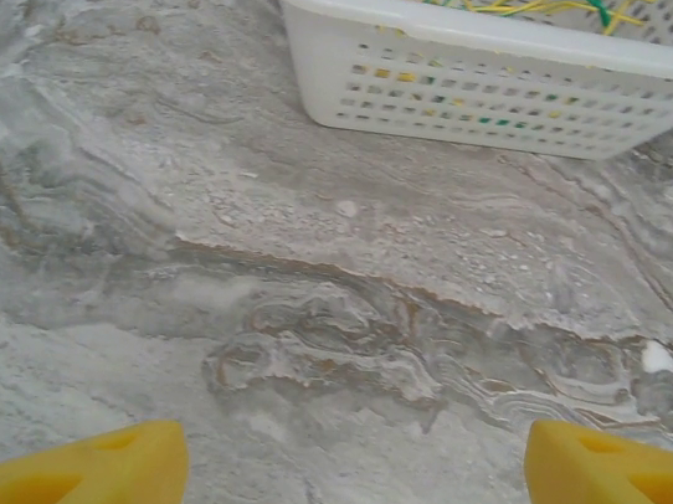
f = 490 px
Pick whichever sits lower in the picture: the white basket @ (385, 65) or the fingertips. The fingertips
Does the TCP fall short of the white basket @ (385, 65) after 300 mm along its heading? No
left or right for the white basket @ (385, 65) Right
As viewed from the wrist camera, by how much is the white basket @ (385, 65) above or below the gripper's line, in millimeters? Up by 59 mm
